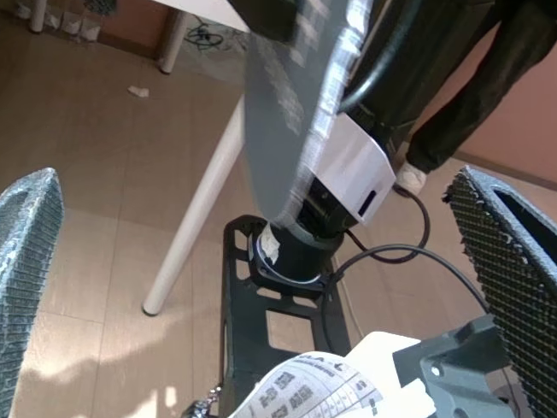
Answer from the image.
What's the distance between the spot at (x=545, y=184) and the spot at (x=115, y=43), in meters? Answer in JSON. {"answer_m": 1.99}
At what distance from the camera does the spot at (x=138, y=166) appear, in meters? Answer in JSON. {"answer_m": 1.55}
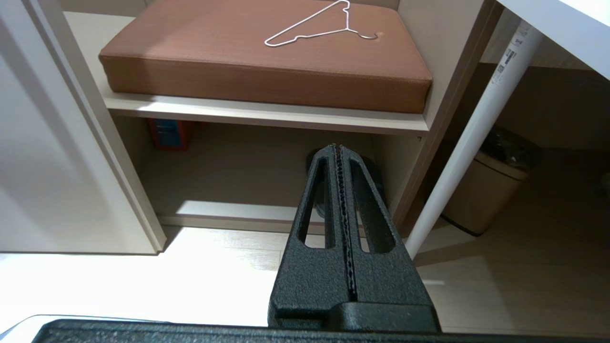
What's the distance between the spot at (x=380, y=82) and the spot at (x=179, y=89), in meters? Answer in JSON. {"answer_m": 0.43}
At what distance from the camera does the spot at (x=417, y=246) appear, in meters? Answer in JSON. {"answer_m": 0.79}
